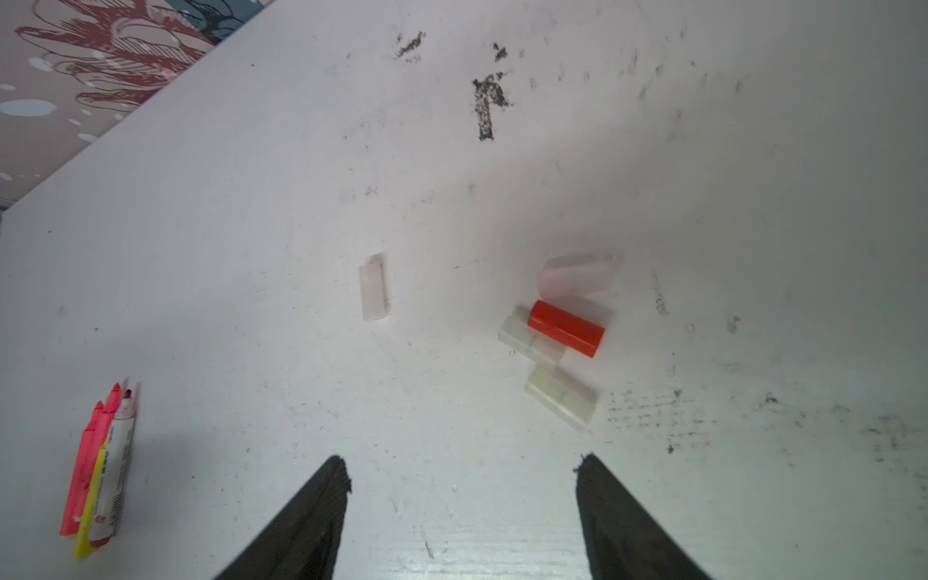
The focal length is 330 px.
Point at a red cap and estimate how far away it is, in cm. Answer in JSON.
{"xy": [566, 327], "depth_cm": 17.3}
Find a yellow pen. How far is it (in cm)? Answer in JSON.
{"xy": [90, 513], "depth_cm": 30.8}
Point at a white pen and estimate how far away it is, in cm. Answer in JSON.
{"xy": [117, 467], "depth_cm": 31.1}
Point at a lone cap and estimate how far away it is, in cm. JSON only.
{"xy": [373, 294], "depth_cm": 23.2}
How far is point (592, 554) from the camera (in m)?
0.083
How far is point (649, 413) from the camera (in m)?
0.165
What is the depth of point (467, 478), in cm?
19.4
